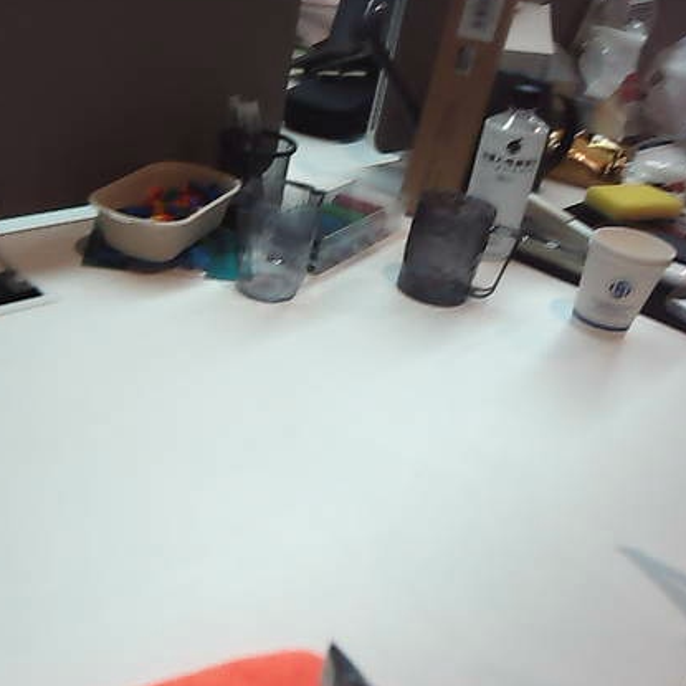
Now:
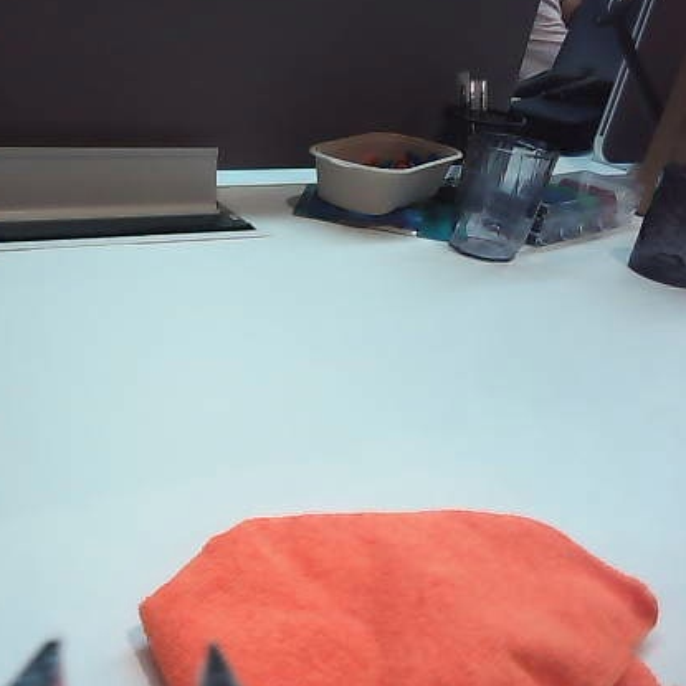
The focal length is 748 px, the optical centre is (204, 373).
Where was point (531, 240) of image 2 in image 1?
[311, 269]
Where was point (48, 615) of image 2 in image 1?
out of view
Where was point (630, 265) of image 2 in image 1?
[399, 284]
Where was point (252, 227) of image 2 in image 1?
[37, 292]
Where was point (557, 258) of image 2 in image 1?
[336, 286]
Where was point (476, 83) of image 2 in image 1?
[248, 106]
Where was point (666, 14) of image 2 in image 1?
[416, 21]
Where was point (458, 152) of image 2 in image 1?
[237, 183]
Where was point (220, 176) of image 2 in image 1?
[1, 226]
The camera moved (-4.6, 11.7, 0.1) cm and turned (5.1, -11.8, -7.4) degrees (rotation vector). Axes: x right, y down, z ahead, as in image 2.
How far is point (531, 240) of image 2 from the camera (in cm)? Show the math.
Same point in image 1: (311, 269)
Lens distortion: small
Corrected for the turn = (311, 269) rotated by (-5.1, 11.8, 7.4) degrees = (483, 358)
Disparity in y = 358 − 240 = 118 px
Pixels from centre = 358 − 373 = -15 px
Depth = (focal length × move down − pixels from centre × move ahead) / disparity = (748 × 11.7 − (-15) × 0.1) / 118 = (8751.6 − (-1.5)) / 118 = 8753.1 / 118 = 74.2 cm
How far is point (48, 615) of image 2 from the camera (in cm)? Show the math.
Same point in image 1: out of view, so can't triangulate
Estimated depth ≈ 29.3 cm
